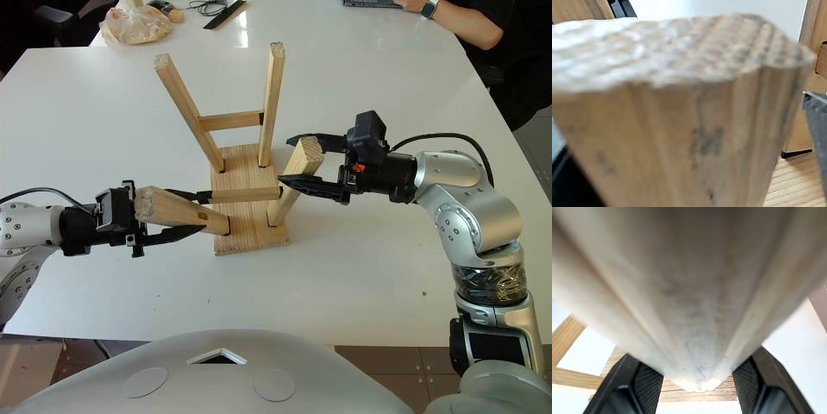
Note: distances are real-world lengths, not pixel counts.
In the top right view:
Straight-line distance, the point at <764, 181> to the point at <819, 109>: 28 mm.
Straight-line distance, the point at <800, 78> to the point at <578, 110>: 42 mm.
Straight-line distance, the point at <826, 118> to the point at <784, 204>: 167 mm.
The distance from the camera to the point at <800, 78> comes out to 56 mm.
